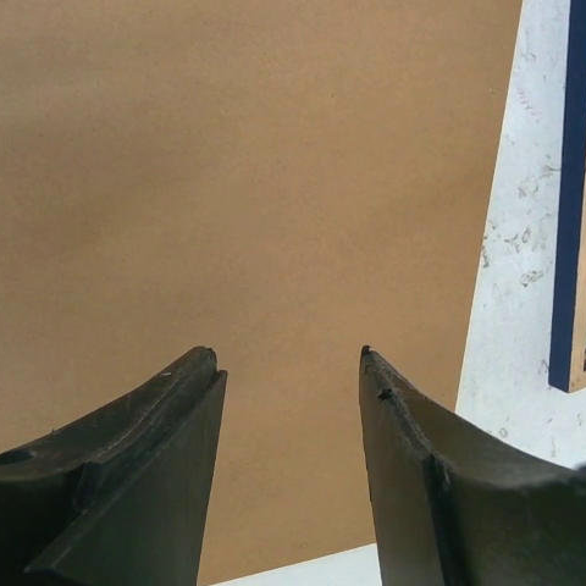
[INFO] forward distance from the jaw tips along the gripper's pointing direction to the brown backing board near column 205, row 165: 13.2 cm
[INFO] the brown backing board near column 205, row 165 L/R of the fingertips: Left
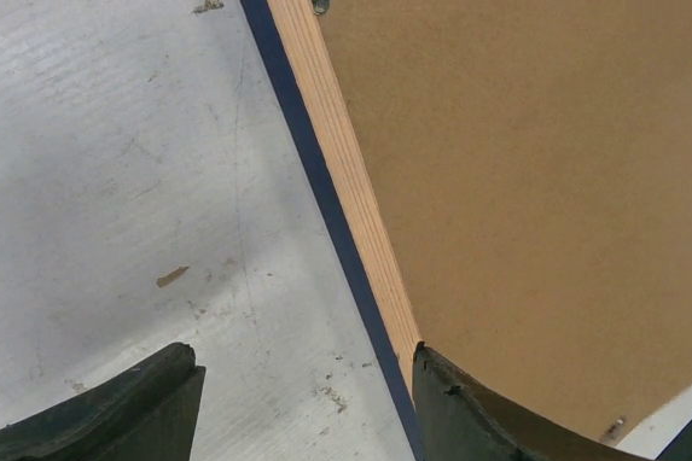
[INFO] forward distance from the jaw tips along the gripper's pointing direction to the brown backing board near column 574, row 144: 14.3 cm
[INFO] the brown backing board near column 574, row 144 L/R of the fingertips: Right
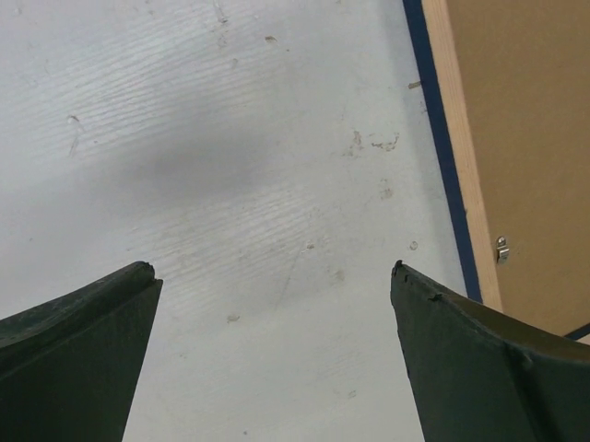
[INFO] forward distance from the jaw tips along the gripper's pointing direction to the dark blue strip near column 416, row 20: 16.5 cm
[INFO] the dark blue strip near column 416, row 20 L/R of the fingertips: Right
